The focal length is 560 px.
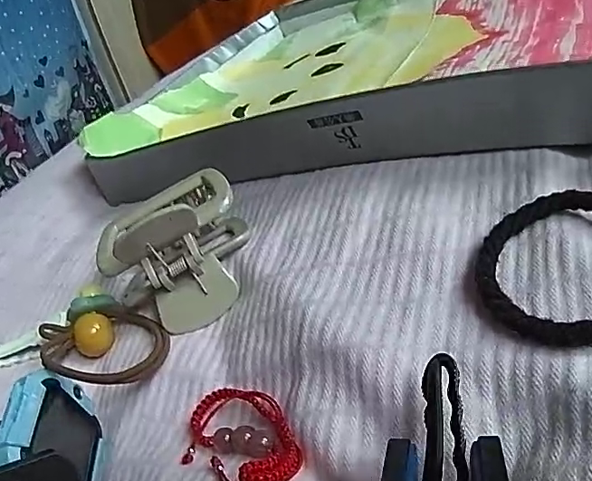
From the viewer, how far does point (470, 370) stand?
130 millimetres

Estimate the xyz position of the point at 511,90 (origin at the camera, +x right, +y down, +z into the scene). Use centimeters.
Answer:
(6.9, -5.2, 17.0)

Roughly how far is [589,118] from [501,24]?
0.570 feet

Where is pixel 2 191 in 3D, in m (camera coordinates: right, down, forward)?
(-0.579, -0.110, 0.978)

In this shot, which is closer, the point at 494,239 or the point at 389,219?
the point at 494,239

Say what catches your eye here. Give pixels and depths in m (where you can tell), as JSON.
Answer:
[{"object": "red bracelet", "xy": [240, 442]}, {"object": "black hair tie", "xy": [572, 269]}, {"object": "black braided cord", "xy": [444, 428]}, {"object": "tray", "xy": [520, 124], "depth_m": 0.178}]

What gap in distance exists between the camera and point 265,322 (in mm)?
184

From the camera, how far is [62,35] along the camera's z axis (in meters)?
1.118

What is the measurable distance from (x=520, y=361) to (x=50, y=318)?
20.0 cm

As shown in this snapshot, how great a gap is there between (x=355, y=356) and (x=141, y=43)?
1.474 m

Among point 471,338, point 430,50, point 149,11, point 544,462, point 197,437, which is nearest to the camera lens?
point 544,462

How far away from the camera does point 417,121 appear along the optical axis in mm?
196

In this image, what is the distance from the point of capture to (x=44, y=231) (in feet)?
0.982

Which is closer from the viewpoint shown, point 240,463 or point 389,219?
point 240,463

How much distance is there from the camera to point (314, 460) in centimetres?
13.7

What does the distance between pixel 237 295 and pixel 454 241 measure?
84mm

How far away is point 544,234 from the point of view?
14.9 cm

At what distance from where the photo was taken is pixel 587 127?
166 millimetres
